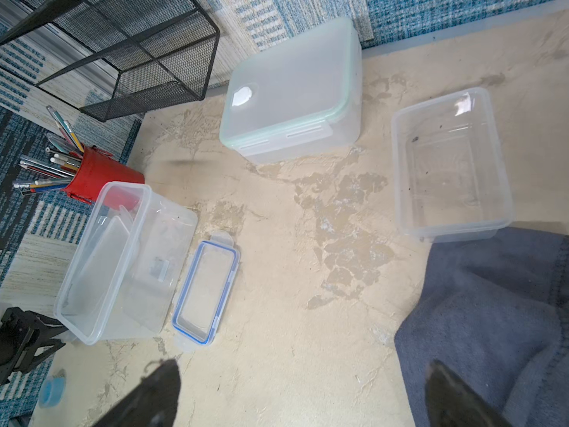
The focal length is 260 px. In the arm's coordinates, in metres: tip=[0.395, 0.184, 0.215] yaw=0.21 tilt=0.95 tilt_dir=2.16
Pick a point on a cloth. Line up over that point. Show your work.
Cloth: at (518, 322)
Where the gripper would land: (397, 359)
Offset right in the image ≈ 0.090 m
Offset up in the image ≈ 0.024 m
Image right, in the arm's axes = (cos(yaw), sin(yaw)) = (cos(0.21), sin(0.21)) = (0.978, 0.208)
Image up, in the arm's axes = (-sin(yaw), cos(yaw)) = (-0.208, 0.978)
Move = offset right * image right + offset up * image up = 0.090 * (0.978, 0.208) + 0.024 * (-0.208, 0.978) = (0.083, 0.042) m
Goal = tip + move = (0.395, 0.184) + (0.083, 0.042) = (0.478, 0.226) m
Distance to move = sqrt(0.083^2 + 0.042^2) = 0.093 m
Lined up before the move (within 0.02 m)? 0.093 >= 0.02, so no
